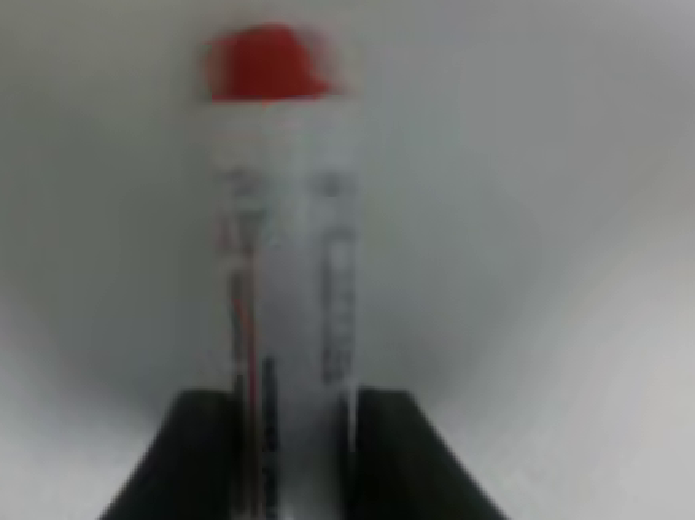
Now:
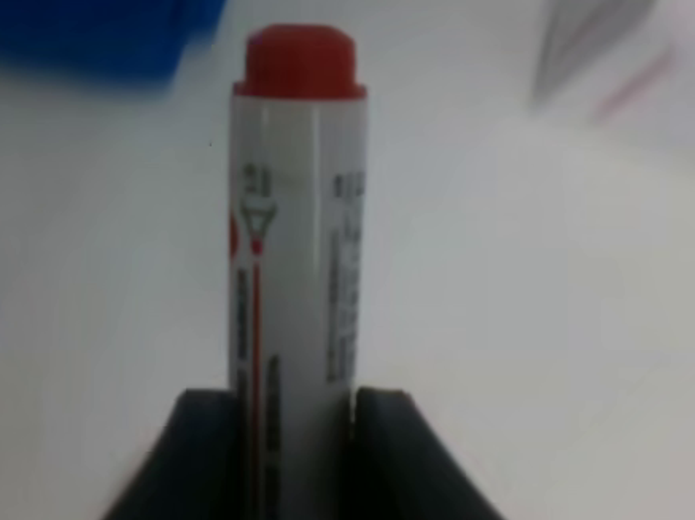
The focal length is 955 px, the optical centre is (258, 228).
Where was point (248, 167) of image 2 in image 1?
moved
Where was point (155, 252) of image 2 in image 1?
out of view
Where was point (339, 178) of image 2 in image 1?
moved
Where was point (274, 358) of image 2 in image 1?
moved
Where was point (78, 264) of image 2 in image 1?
out of view
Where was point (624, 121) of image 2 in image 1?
out of view
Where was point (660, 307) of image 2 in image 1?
out of view
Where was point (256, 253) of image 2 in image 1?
moved
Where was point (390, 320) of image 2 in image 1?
out of view
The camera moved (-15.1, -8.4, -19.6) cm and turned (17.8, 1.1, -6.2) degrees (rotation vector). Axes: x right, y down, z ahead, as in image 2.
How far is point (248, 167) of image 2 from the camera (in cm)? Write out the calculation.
In image 1: it moved, so can't triangulate
Depth by eye ≈ 10.5 cm
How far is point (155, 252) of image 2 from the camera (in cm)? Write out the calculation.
In image 1: out of view, so can't triangulate
Depth by eye ≈ 31.2 cm
